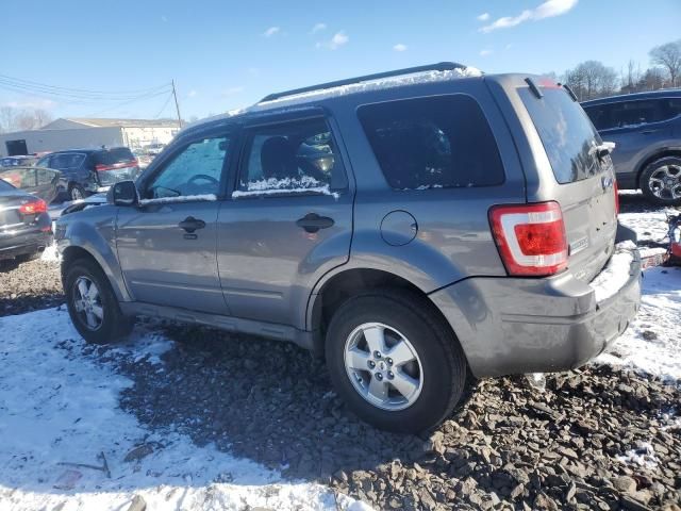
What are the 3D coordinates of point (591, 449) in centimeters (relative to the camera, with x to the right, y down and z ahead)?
(133, 103, 268)

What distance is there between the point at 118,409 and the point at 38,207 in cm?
581

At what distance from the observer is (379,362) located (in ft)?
9.36

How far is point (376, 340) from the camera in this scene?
284 centimetres

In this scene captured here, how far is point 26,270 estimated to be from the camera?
775 centimetres

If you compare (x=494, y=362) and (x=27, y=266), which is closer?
(x=494, y=362)

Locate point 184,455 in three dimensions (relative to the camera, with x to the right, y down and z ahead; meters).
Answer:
(-0.90, 1.15, 2.91)

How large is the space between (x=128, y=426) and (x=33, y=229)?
584 centimetres

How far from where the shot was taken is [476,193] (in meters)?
2.46

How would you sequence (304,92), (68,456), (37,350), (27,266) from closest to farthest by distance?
(68,456), (304,92), (37,350), (27,266)

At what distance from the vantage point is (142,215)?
3.92 m

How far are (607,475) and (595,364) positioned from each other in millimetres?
1160

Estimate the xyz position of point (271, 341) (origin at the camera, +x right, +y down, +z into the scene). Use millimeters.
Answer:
(-579, 723, 4250)

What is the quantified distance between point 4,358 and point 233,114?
3.06 meters

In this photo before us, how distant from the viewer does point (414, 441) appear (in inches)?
112

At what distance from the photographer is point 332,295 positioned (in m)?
3.18

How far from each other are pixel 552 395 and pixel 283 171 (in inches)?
87.5

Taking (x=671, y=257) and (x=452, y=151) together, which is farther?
(x=671, y=257)

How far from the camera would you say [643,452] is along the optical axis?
262cm

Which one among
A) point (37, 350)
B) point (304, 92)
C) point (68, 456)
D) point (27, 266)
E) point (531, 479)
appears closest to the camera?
point (531, 479)

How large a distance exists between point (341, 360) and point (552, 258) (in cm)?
132

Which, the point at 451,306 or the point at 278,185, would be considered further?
the point at 278,185

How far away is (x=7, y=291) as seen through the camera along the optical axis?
662 cm
